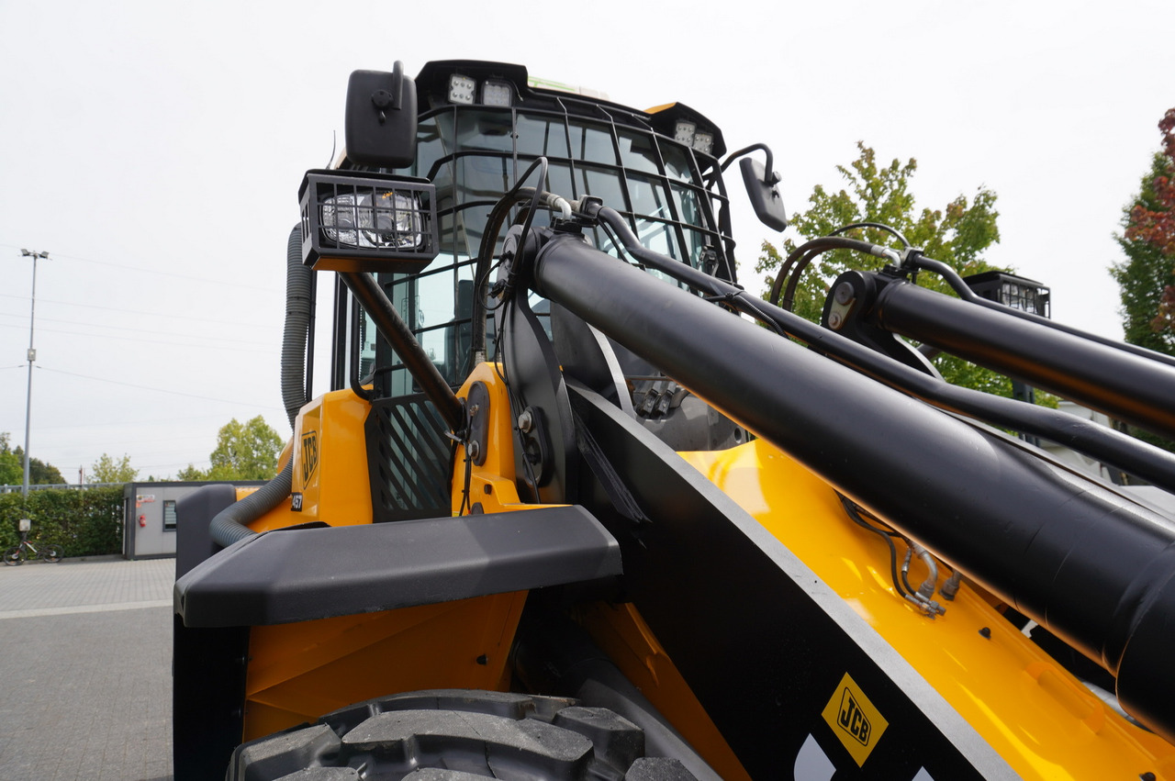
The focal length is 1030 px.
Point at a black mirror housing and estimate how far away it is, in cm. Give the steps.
Position in the image: (381, 118)
Edges: (380, 71), (382, 167)
Size in the image = sqrt((382 - 380)**2 + (167 - 71)**2) = 96 px
Real size ~ 33.0 cm
Distance = focal length * real size / size in the image = 1030 * 33.0 / 96 = 354.1 cm
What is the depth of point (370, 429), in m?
5.259
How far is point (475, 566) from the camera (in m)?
2.996
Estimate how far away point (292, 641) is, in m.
3.229
